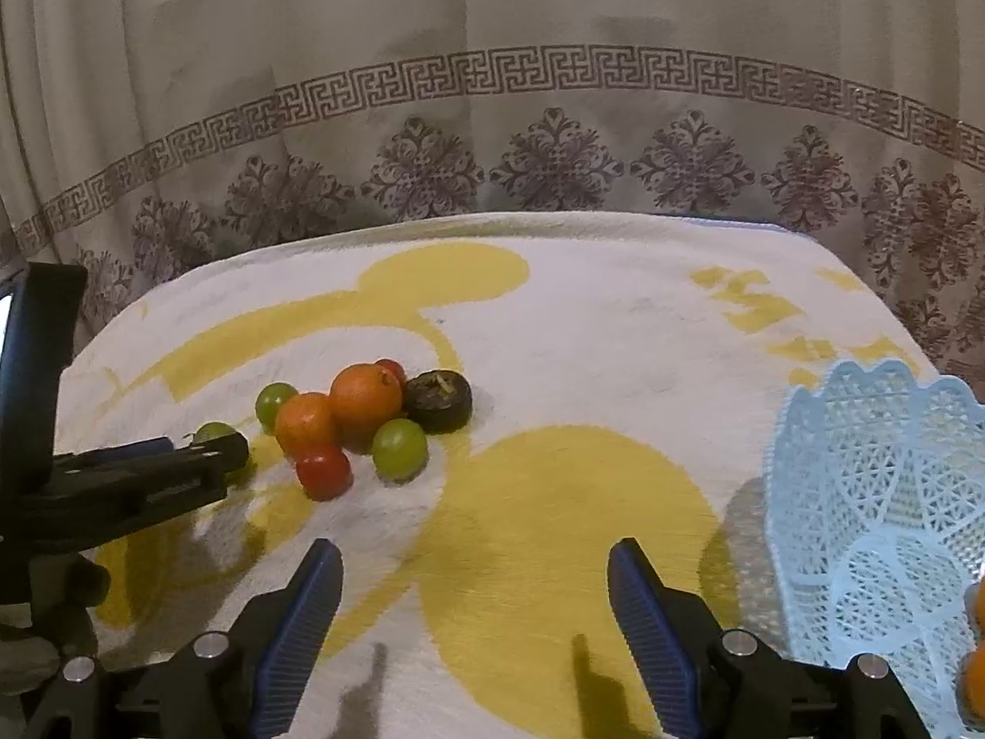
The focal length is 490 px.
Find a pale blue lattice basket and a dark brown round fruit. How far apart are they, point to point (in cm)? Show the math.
Pale blue lattice basket: at (884, 457), depth ~ 16.9 cm
Dark brown round fruit: at (438, 399), depth ~ 25.8 cm
Gap in the image plane ~ 21.5 cm
Depth gap = 25.8 - 16.9 = 8.9 cm
Straight-line distance = sqrt(gap in the image plane**2 + depth gap**2) = sqrt(21.5**2 + 8.9**2) = 23.3 cm
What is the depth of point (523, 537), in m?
0.209
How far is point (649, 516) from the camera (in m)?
0.203
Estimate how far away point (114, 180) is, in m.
0.442
